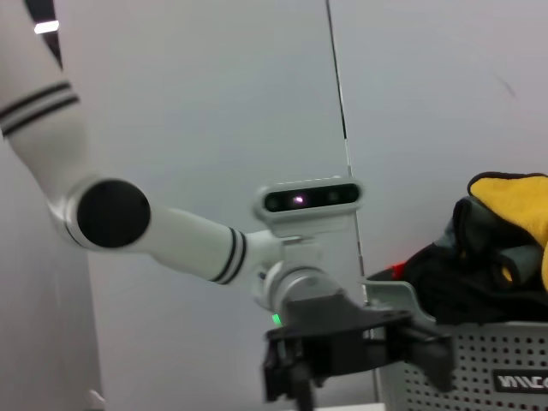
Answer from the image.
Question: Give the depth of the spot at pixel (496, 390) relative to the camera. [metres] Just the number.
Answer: 0.469

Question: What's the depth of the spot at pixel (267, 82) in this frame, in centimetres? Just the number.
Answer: 73.7

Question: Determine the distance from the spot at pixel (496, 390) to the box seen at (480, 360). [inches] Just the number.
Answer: 1.2

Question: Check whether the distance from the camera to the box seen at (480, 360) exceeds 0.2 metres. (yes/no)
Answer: Yes

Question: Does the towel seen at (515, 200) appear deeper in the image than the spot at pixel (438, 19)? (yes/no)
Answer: No

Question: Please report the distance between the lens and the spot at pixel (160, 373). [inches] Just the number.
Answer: 29.7

